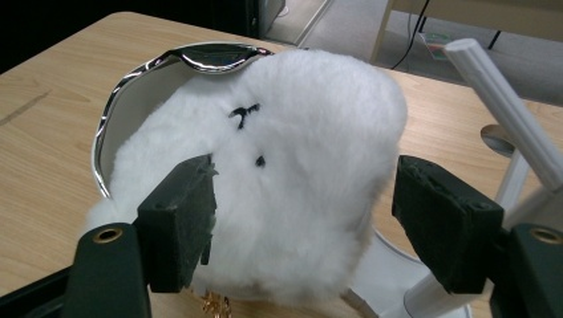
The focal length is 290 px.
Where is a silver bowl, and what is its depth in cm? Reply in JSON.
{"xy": [199, 56], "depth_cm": 15.9}
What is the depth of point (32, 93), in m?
0.313
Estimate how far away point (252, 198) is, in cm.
11.6
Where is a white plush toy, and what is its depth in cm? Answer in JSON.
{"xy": [292, 179], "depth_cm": 11.3}
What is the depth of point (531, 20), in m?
1.096
